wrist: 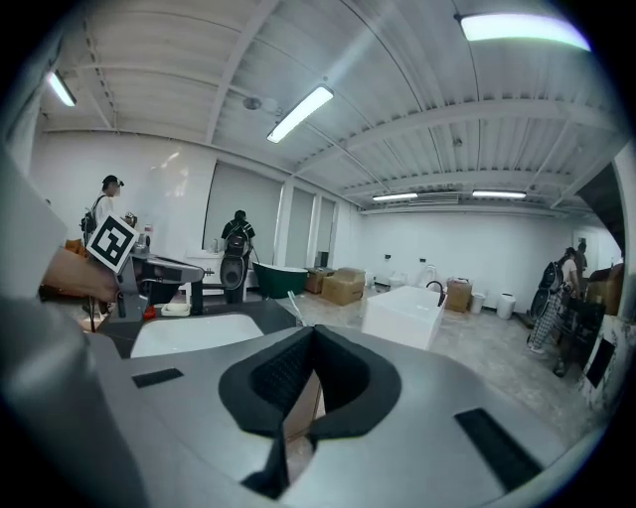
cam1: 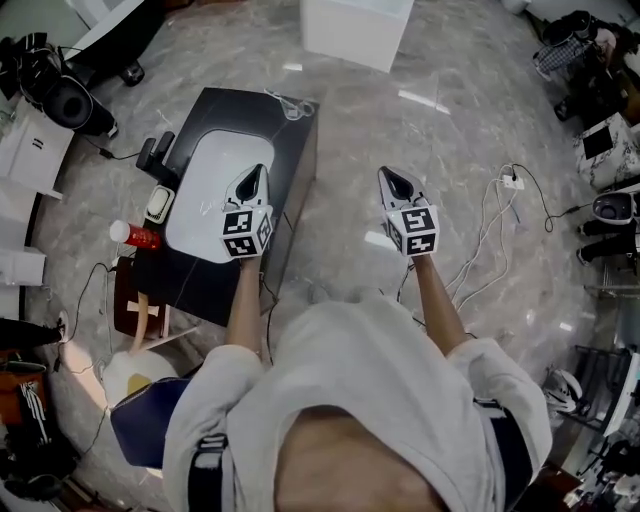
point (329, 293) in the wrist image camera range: 9.7 ft
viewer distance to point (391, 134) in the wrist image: 5.1 ft
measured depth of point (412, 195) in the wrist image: 9.7 ft
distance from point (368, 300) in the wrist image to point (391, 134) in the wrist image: 6.9 ft
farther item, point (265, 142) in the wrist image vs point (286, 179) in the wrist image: point (286, 179) in the wrist image
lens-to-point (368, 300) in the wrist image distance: 5.1 ft
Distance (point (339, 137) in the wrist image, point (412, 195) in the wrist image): 6.9 ft
